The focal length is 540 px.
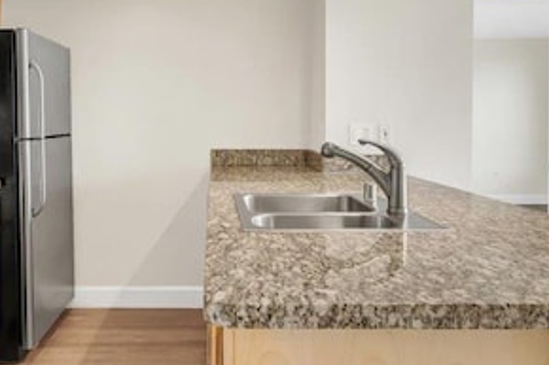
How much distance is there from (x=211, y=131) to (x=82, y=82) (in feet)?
2.92

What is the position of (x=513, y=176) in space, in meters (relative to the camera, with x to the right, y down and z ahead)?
(3.26, -0.14, 7.97)

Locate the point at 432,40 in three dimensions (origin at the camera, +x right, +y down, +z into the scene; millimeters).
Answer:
(845, -786, 2965)

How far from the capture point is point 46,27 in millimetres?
3181

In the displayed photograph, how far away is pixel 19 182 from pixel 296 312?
7.04 feet

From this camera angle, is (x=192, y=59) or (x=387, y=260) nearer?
(x=387, y=260)

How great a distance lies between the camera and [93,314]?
3.37 meters

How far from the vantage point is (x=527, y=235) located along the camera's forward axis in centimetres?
143

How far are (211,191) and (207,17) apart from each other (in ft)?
5.20

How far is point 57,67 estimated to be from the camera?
292cm

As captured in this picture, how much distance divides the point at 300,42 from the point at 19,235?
6.61ft

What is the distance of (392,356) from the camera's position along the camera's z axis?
3.30 ft

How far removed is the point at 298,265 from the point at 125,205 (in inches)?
101

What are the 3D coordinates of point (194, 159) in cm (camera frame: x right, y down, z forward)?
(-53, -16, 342)

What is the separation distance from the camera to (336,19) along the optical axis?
114 inches

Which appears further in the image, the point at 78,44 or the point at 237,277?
the point at 78,44

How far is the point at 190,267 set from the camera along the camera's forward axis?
3.53 m

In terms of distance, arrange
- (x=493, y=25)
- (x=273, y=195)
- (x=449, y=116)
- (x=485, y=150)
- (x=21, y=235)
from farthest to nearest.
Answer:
(x=485, y=150), (x=493, y=25), (x=449, y=116), (x=21, y=235), (x=273, y=195)

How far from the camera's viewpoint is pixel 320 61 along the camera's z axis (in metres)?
3.06

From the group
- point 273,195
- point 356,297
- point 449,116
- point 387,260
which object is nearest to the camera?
point 356,297

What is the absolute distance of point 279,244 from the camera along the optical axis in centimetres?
125

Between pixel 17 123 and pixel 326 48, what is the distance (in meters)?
1.66
